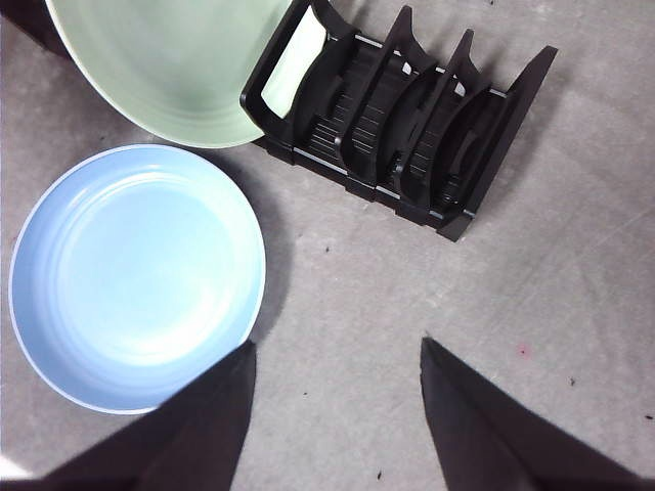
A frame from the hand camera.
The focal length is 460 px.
1. Is the blue plate at (137, 271) positioned to the left of the end effector?
Yes.
2. Hey, can you tell me whether the gripper is to the left of the pale green plate at (171, 61)?
No.
3. Moving 56 cm along the pointing direction, do the gripper's fingertips undershoot the pale green plate at (171, 61)?
No.
4. Starting at the blue plate at (137, 271) in the picture, would you move down or up to reach the pale green plate at (171, 61)?
Up.
